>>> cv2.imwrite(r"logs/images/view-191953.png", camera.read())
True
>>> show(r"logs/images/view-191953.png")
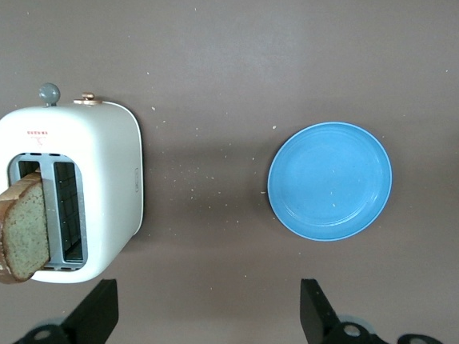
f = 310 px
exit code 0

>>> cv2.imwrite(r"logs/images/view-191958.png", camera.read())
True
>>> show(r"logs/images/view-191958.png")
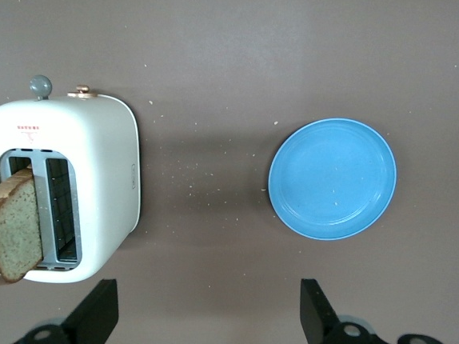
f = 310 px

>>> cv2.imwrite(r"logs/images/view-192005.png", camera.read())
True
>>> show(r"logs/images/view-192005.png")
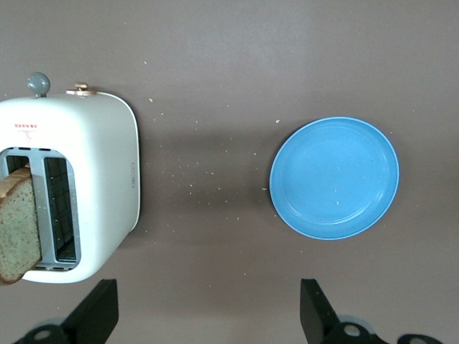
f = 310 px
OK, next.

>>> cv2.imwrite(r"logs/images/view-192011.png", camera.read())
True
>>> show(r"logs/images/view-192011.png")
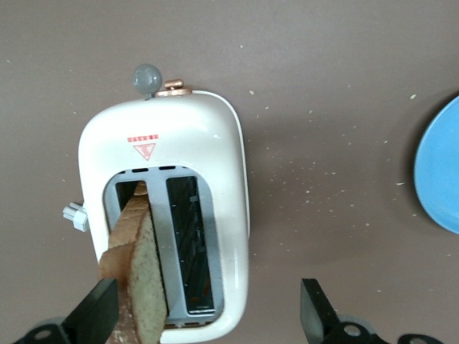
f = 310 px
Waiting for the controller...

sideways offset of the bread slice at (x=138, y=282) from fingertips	left 52 mm
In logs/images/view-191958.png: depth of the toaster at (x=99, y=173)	358 mm
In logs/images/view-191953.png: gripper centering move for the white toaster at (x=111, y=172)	left 138 mm, up 37 mm
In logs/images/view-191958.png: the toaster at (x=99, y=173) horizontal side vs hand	left
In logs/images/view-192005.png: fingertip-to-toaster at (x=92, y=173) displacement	left 143 mm, up 40 mm, forward 183 mm
